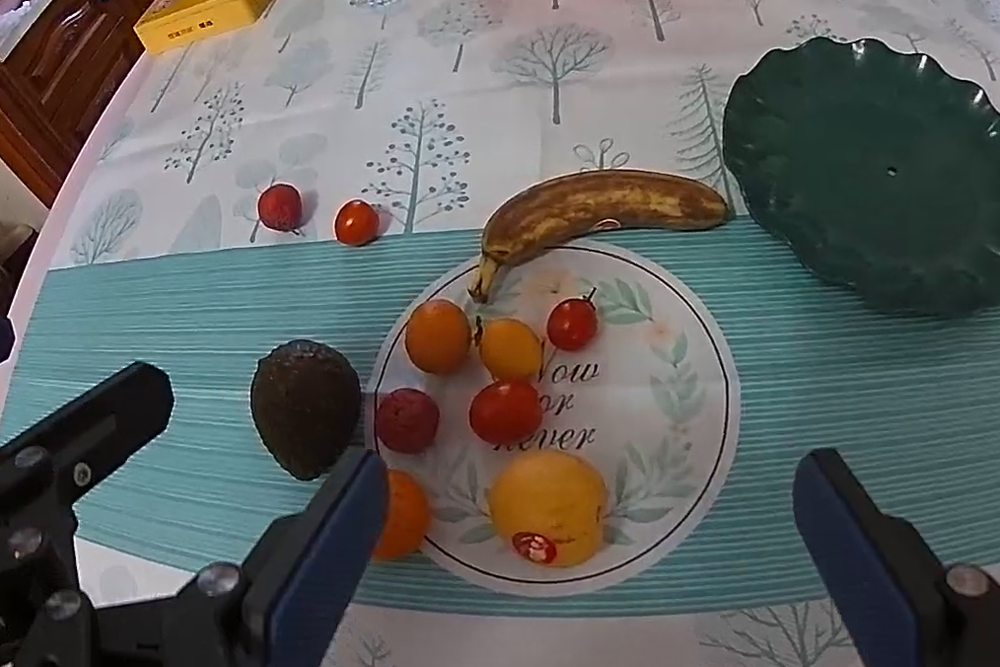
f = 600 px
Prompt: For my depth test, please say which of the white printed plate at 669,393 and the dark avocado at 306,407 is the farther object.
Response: white printed plate

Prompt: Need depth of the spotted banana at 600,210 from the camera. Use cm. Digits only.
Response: 34.6

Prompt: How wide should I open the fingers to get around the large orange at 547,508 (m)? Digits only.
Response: 0.054

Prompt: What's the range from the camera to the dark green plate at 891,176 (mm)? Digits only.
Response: 367

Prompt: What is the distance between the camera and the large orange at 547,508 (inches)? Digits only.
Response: 9.6

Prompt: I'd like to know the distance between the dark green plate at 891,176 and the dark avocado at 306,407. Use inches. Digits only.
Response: 15.0

